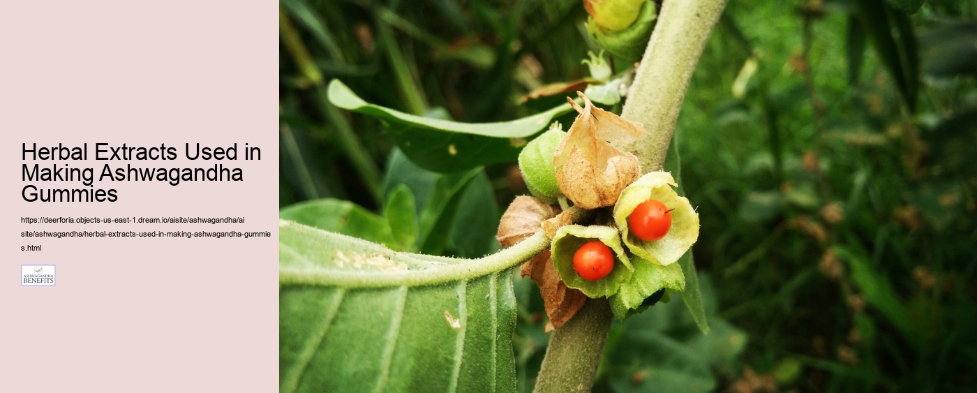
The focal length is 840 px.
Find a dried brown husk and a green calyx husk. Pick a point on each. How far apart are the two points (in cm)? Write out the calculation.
Dried brown husk: at (596, 156), depth ≈ 13.0 cm
Green calyx husk: at (678, 214), depth ≈ 13.0 cm
Offset across the image ≈ 1.6 cm
Depth offset = 13.0 - 13.0 = 0.0 cm
Straight-line distance = √(offset across the image² + depth offset²) = √(1.6² + 0.0²) = 1.6 cm
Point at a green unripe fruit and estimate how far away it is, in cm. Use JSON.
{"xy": [541, 165], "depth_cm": 13.5}
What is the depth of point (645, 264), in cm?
12.9
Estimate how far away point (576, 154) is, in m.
0.129
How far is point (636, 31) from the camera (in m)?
0.161
